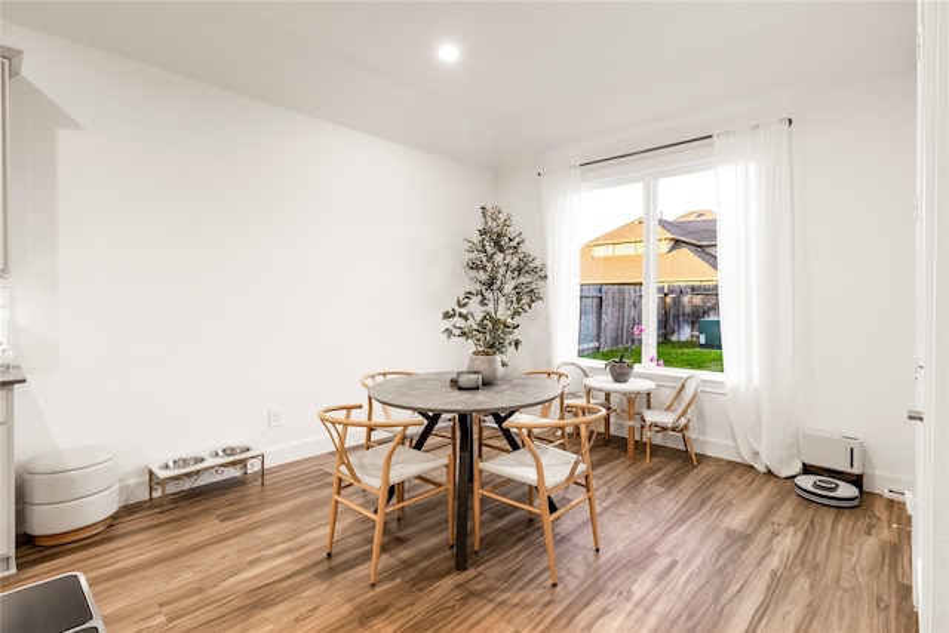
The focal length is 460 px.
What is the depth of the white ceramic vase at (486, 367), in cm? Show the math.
Edge pixels: (467, 368), (501, 368)
Real span ≈ 21.8 cm
Apparent span = 501 - 467 = 34 px
Depth = focal length × real span / apparent span = 460 × 21.8 / 34 = 294.9 cm
